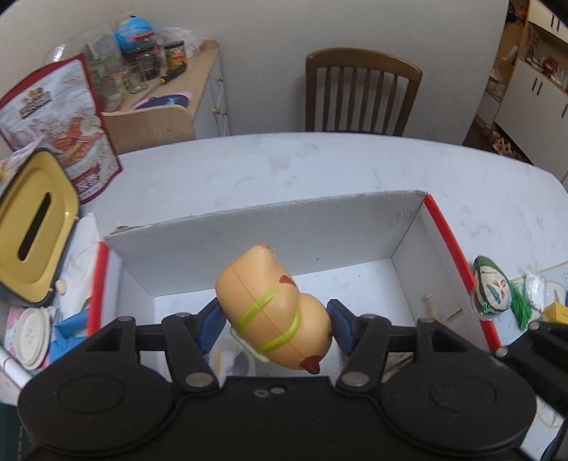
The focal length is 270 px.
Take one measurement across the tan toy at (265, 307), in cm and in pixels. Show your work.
Physical size ≈ 6.8 cm
Endpoints: (227, 266), (319, 364)
Apparent size = √((319 − 227)² + (364 − 266)²) = 134 px
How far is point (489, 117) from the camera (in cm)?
181.0
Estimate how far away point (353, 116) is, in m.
0.955
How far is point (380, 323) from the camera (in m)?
0.095
